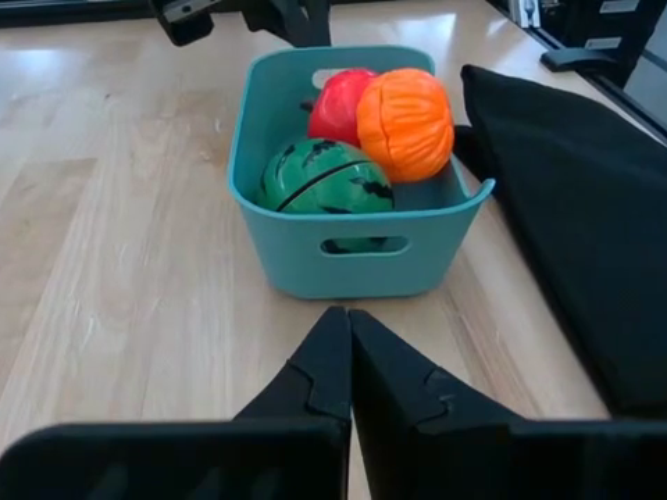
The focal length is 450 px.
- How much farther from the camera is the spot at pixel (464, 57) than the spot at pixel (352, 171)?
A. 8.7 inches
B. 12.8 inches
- A
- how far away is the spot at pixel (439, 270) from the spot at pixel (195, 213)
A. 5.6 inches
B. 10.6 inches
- A
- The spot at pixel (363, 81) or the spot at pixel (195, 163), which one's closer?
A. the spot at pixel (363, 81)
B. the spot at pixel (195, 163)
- A
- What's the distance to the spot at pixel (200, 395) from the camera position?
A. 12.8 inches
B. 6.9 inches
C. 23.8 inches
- B
